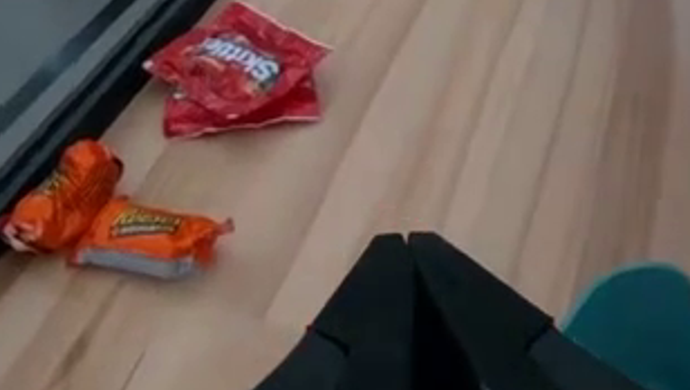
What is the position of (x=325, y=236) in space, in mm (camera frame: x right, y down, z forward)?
(-9, 18, 327)

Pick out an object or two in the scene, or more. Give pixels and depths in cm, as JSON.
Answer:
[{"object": "red pack", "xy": [240, 70], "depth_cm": 37.8}]

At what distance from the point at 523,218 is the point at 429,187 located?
45 mm

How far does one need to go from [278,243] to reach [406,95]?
0.113 meters

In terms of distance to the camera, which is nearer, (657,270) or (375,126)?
(657,270)

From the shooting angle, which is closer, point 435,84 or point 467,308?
point 467,308

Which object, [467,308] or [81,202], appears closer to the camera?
[467,308]

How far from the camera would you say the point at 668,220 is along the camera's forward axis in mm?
316

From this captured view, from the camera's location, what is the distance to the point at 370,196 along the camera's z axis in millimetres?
340

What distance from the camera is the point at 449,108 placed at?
0.375m

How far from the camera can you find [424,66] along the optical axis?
1.308 feet

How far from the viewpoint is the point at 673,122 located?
0.354 metres

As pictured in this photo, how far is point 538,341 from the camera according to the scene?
7.2 cm

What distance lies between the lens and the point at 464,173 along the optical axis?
34.4 centimetres

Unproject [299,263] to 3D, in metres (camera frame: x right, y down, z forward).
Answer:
(-0.020, 0.029, 0.318)

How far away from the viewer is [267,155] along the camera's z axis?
36.4 centimetres

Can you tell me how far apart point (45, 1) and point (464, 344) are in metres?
2.250

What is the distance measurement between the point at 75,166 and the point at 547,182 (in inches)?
8.55
